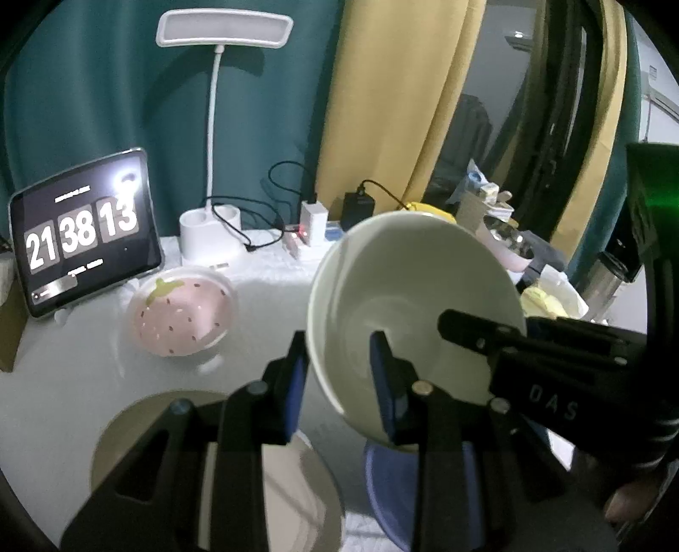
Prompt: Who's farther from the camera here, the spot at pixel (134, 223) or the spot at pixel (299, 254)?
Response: The spot at pixel (299, 254), by depth.

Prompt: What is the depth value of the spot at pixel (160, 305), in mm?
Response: That's 242 mm.

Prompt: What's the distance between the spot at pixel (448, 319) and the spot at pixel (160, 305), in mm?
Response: They're about 282 mm apart.

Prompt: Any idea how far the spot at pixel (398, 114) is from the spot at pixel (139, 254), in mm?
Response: Best guess: 435 mm.

